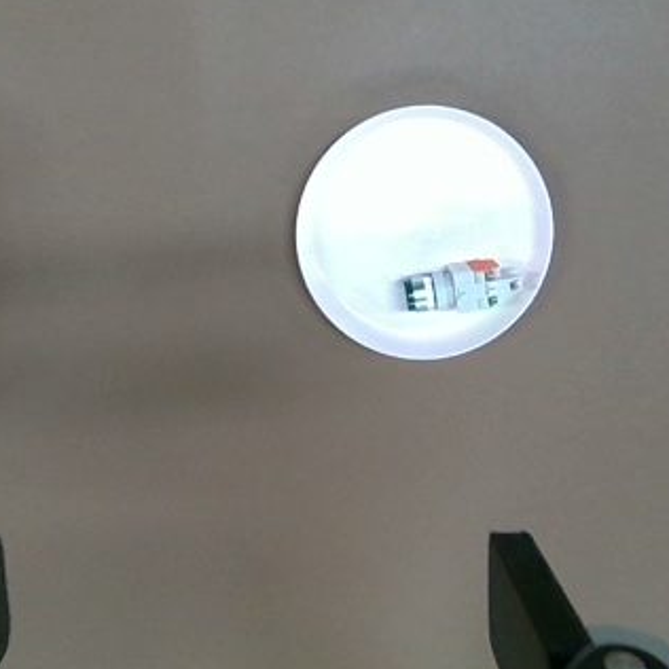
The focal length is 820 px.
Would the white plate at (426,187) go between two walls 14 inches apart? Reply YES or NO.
YES
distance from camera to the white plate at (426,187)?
about 59.3 centimeters
